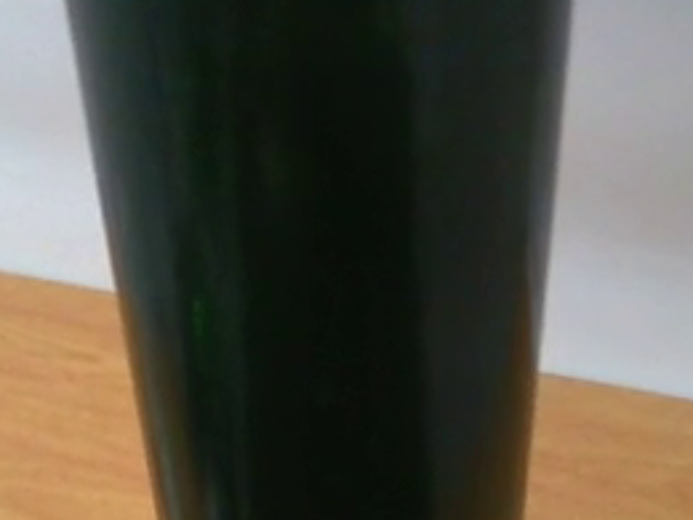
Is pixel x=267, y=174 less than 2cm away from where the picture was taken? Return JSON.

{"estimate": false}

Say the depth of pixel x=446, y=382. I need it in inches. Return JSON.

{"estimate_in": 2.1}

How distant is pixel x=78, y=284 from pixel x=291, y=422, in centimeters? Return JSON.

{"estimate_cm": 72.4}

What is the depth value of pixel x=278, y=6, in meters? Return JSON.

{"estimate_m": 0.046}

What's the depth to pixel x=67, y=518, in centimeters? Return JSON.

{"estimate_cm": 56.1}

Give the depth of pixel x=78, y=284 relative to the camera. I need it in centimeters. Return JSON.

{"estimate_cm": 75.2}

